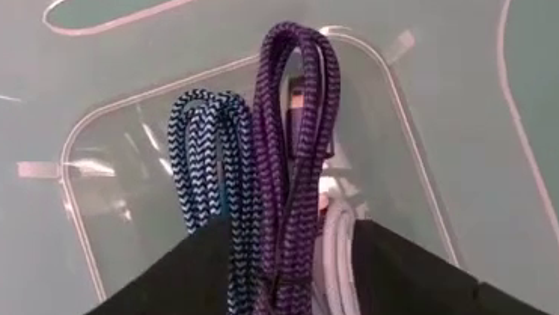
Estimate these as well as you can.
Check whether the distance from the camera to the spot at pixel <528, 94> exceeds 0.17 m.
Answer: No
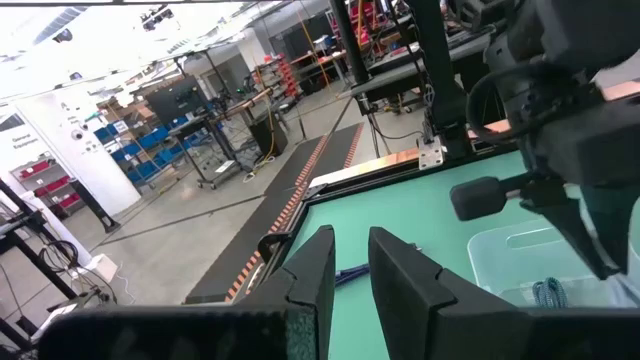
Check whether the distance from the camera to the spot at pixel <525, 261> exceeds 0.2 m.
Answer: Yes
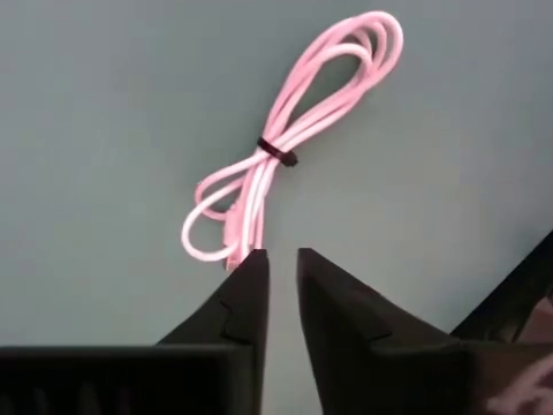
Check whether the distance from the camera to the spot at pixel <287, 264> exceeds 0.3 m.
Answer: No
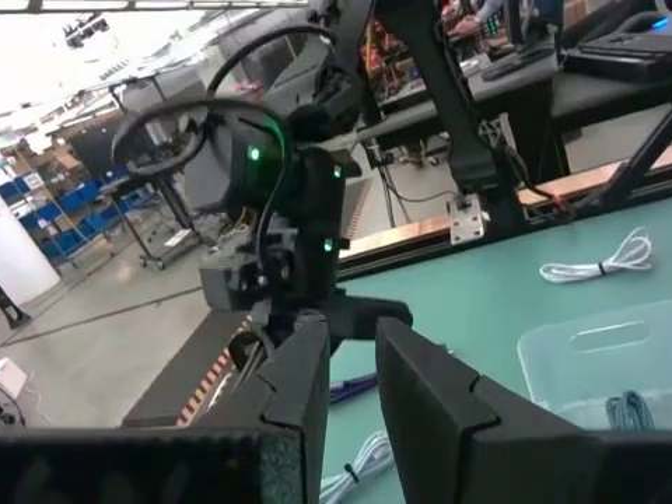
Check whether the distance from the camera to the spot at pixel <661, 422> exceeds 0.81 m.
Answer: No
